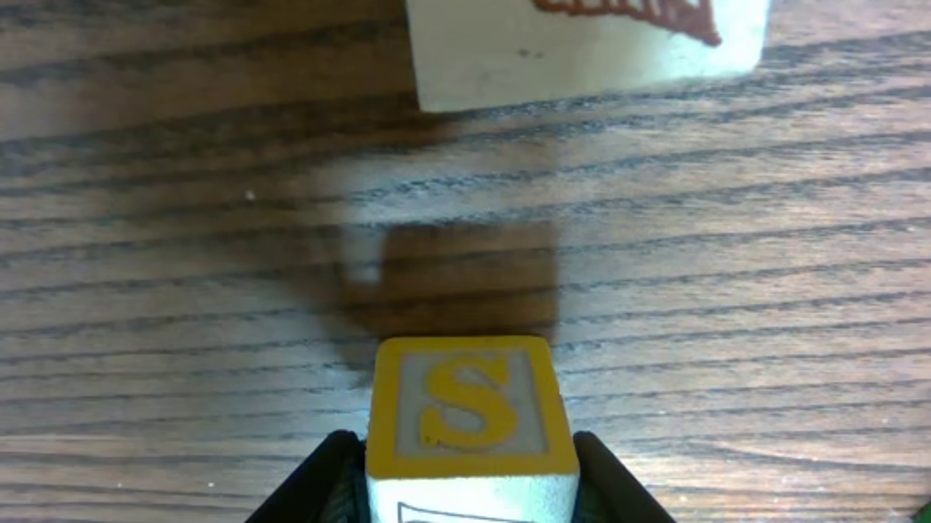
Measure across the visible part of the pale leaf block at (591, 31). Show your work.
Real span ~ 3.0 cm
Endpoints: (410, 31), (766, 31)
Apparent span = 766 - 410 = 356 px
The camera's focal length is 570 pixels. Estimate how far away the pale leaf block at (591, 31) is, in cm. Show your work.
Distance = focal length * real span / apparent span = 570 * 3.0 / 356 = 4.8 cm
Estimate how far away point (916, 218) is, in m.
0.093
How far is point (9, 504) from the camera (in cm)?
12.2
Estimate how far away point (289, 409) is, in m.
0.110
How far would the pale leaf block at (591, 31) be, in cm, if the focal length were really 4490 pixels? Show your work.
Distance = focal length * real span / apparent span = 4490 * 3.0 / 356 = 37.8 cm
